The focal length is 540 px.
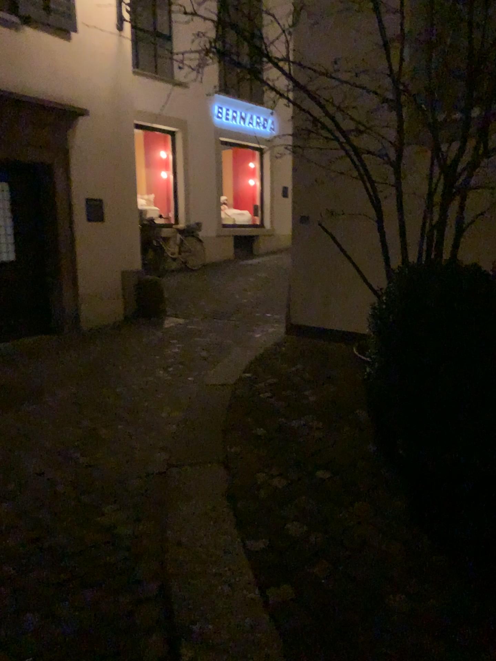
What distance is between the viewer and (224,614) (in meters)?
1.70

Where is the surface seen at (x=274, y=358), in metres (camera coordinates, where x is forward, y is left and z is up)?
(4.62, -0.23, -0.30)

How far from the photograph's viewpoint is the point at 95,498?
2617 mm

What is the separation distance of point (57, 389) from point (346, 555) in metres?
2.99

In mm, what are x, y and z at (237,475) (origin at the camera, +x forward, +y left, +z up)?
(2613, 44, -729)

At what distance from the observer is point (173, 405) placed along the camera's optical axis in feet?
12.5

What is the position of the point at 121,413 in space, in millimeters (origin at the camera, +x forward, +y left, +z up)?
(3730, 860, -616)

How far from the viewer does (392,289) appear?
2004mm

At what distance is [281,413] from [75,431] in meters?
1.31

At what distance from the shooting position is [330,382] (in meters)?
3.95

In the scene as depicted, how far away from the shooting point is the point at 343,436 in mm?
3006

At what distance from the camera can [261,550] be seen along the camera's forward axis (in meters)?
2.02

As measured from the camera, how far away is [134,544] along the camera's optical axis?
2.24 meters

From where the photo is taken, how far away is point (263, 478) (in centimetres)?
256

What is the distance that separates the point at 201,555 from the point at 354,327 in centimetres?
326
